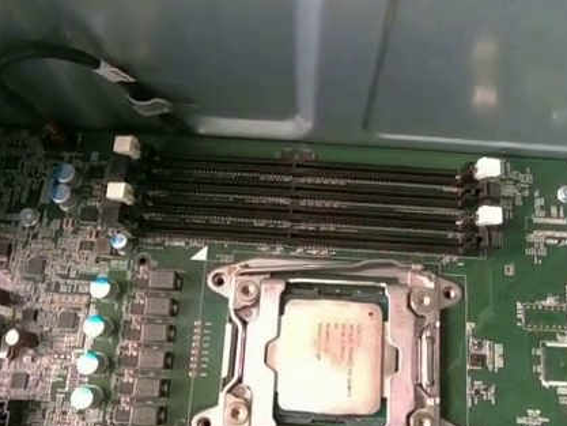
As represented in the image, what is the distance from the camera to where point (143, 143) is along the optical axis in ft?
0.74

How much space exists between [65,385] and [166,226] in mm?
72

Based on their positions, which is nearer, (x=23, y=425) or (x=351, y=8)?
(x=351, y=8)

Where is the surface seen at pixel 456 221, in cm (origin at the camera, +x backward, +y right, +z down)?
(-21.9, 7.2, 0.3)

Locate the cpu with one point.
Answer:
(327, 353)

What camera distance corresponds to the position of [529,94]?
18.9 centimetres

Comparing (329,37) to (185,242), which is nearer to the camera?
(329,37)

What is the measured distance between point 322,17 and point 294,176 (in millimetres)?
82

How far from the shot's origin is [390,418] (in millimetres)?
194

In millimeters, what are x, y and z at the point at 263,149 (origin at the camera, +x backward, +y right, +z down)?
(-238, -8, -28)

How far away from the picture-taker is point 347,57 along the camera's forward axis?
179mm

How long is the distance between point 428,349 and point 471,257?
44 millimetres

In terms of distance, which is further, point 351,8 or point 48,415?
point 48,415

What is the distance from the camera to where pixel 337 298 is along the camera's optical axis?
21.2cm

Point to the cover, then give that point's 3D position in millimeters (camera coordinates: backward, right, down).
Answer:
[414, 343], at (-203, 51, 51)

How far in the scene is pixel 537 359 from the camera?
8.08 inches

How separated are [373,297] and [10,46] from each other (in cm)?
15.8

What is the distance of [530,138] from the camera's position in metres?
0.22

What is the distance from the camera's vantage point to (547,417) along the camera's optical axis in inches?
7.81
